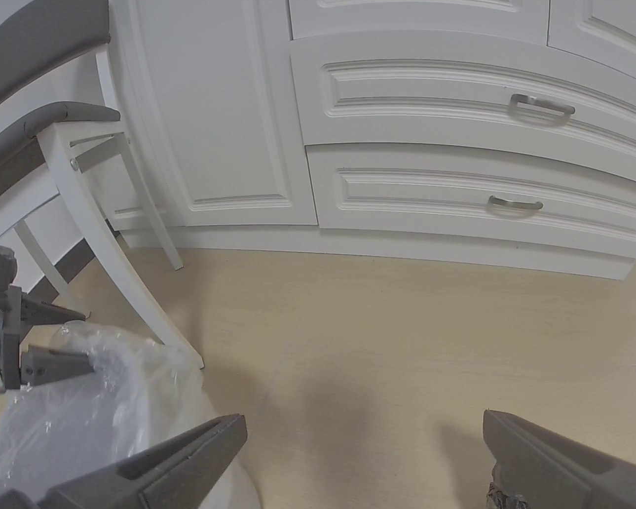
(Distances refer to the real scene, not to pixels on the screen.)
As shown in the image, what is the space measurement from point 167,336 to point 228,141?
1.269 feet

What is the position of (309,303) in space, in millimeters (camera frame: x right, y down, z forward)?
(-18, 97, 507)

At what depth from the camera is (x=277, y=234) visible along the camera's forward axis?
2.095 ft

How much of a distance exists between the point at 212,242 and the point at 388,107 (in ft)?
1.895

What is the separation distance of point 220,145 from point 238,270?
0.293 meters

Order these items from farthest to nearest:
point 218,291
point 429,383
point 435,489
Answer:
point 218,291
point 429,383
point 435,489

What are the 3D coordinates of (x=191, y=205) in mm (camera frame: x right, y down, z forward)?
(-332, -132, 653)

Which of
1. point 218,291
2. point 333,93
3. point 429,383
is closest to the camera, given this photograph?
point 429,383

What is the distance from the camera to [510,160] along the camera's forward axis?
0.356 meters

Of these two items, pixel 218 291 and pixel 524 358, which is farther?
pixel 218 291

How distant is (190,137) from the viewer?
0.529m

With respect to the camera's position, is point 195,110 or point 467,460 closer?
point 467,460

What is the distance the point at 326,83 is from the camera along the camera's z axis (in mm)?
385

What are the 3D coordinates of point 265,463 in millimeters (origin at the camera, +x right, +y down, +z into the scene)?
(-81, 276, 278)

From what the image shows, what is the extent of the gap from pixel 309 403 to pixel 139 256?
2.641 feet

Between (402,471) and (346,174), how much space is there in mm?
489

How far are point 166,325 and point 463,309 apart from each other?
51.0cm

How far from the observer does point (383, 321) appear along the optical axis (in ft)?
1.439

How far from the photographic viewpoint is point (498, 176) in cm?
38.0

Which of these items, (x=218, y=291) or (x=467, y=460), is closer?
(x=467, y=460)

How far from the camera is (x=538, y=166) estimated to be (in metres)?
0.339

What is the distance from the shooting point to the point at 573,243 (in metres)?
0.381

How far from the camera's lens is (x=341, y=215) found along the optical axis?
1.768ft
